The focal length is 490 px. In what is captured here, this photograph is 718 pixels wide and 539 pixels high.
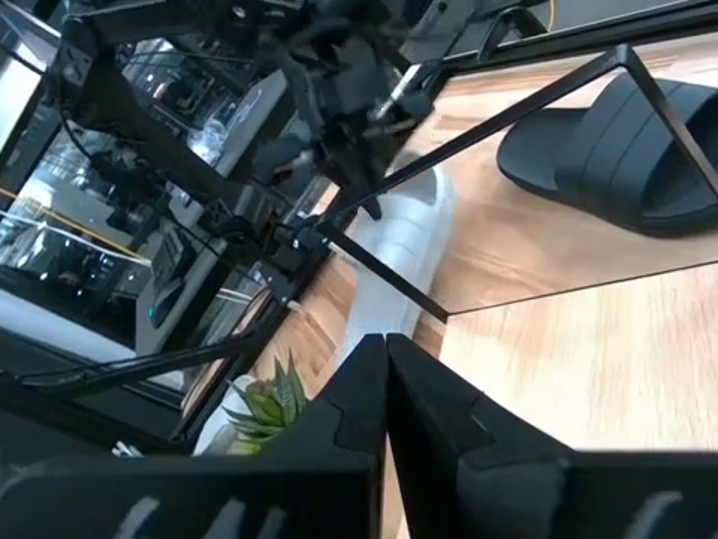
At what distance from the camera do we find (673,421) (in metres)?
0.222

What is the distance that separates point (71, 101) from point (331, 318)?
394 millimetres

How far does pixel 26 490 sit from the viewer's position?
0.113 ft

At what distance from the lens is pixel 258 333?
0.753m

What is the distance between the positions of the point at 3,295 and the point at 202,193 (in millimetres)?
3412

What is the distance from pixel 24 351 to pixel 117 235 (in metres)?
0.983

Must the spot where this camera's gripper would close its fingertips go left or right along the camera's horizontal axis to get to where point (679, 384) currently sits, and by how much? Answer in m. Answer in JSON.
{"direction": "right", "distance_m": 0.142}

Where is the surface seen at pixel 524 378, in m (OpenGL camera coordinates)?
(0.098, -0.065, -0.293)

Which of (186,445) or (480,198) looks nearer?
(480,198)

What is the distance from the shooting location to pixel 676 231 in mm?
315

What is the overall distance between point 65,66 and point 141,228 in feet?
10.815

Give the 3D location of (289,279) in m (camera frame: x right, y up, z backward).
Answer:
(-0.108, -0.015, -0.750)

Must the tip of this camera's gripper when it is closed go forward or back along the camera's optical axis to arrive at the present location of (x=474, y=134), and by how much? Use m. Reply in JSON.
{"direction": "forward", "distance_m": 0.118}

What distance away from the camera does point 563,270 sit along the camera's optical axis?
1.245 ft

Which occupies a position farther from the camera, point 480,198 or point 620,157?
point 480,198

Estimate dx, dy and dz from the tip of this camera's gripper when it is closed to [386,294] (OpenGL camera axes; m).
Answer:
(0.021, -0.006, -0.389)

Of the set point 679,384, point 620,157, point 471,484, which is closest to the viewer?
point 471,484

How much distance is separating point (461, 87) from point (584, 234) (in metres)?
0.385

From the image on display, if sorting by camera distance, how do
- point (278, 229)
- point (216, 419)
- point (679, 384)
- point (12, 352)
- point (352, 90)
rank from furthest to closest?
point (12, 352) > point (278, 229) > point (216, 419) > point (352, 90) > point (679, 384)

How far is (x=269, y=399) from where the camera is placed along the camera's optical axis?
425 millimetres

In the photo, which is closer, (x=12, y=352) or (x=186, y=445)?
(x=186, y=445)

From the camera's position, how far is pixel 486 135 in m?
0.222

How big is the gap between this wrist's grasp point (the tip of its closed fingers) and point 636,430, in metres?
0.183

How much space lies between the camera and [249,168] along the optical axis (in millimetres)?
1060

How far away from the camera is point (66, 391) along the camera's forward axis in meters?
0.661

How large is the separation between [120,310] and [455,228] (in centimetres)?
358.5

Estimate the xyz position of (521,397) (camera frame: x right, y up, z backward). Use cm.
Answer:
(9.5, -7.5, -28.7)
